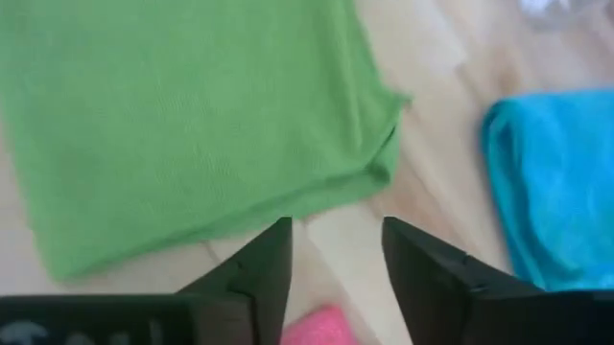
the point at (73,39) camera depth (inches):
5.8
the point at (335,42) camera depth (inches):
7.5
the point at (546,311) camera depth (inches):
1.7
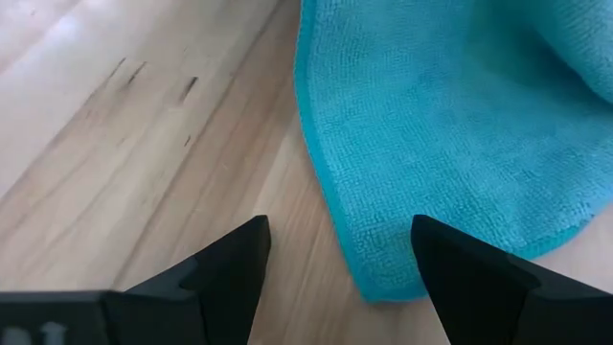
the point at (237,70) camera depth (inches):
5.0
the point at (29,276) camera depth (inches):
3.5
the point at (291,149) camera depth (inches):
4.5
